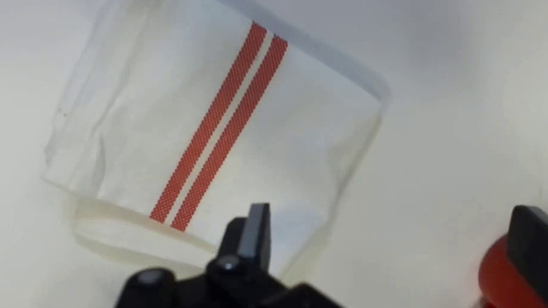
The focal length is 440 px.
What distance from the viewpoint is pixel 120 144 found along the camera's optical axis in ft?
0.959

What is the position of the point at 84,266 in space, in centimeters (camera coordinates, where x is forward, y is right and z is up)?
(32.0, -13.4, -8.0)

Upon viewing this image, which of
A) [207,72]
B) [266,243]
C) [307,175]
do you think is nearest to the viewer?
[266,243]

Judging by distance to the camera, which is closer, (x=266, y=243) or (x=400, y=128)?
(x=266, y=243)

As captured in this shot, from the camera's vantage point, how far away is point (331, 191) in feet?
1.038

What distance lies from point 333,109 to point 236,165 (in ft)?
0.252

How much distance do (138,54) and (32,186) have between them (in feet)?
0.372

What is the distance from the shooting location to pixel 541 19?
0.284 meters

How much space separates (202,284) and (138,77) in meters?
0.195

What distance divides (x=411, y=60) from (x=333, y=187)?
103mm

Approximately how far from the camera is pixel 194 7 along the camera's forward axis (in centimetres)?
26.8

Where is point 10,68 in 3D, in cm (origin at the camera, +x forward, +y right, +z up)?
(27.3, -15.5, 5.0)

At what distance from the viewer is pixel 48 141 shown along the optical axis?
0.289 meters

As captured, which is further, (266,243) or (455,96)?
(455,96)

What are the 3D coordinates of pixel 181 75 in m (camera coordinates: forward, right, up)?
(0.281, -0.057, 0.049)

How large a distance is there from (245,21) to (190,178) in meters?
0.110

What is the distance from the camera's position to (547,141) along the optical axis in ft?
1.037

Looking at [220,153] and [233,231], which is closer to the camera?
[233,231]

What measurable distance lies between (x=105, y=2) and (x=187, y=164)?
10.9 centimetres

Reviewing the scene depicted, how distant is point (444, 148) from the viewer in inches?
12.30

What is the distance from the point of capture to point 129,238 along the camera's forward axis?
0.315 meters

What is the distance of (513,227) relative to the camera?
152mm

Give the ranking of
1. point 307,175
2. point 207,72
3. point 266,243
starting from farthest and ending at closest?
1. point 307,175
2. point 207,72
3. point 266,243
